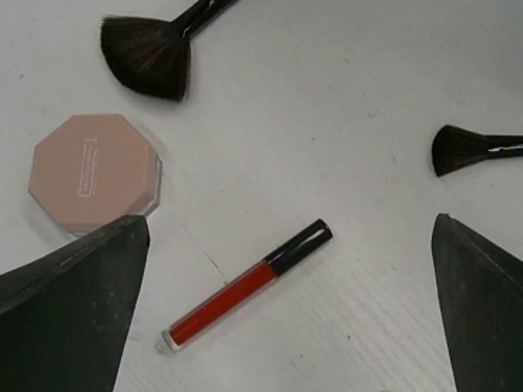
Which way, left or right, is the wrong direction to pan the camera to centre the pink octagonal puff?
A) right B) left
Answer: A) right
If you push the pink octagonal puff toward the centre of the photo, on which side of it are you, right or left?
A) left B) right
Answer: A) left
